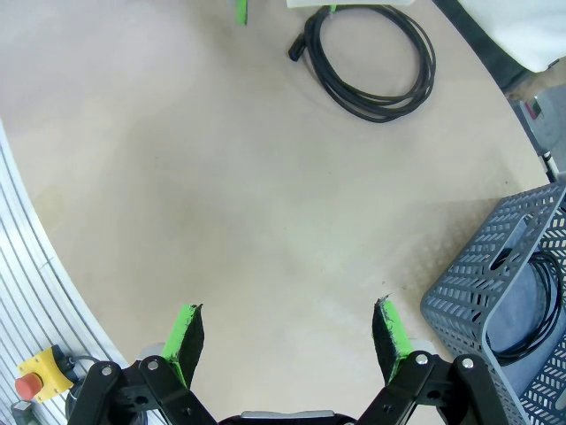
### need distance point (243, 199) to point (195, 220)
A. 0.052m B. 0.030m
A

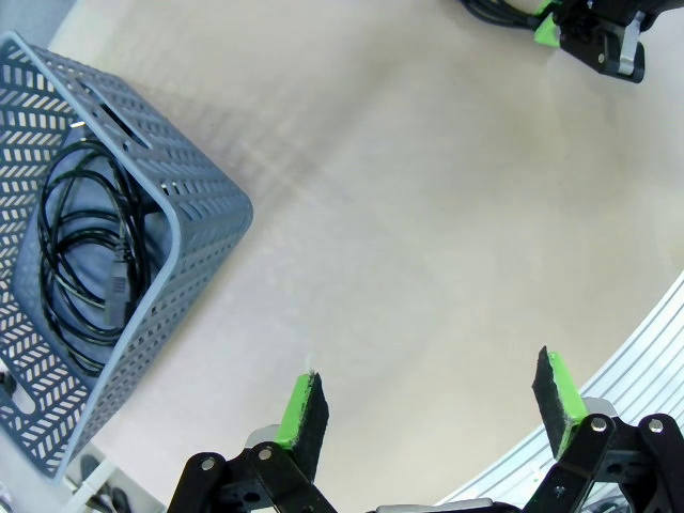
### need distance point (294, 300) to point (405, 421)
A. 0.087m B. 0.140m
B

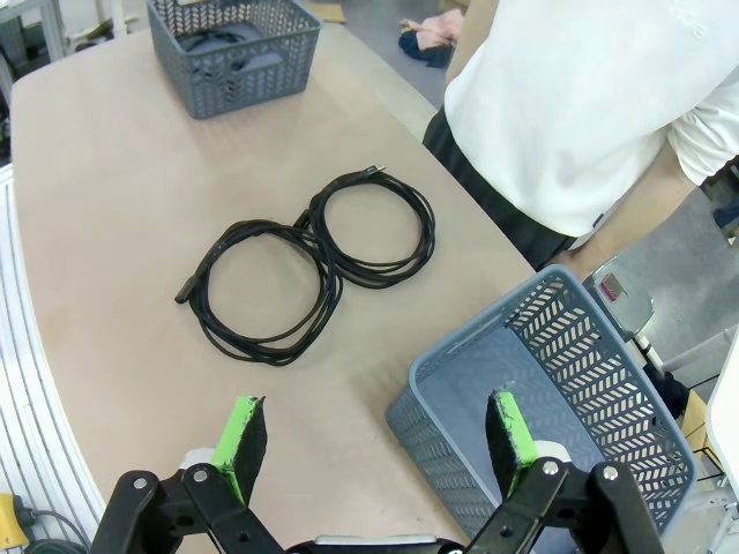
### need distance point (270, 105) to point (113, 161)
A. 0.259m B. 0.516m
A

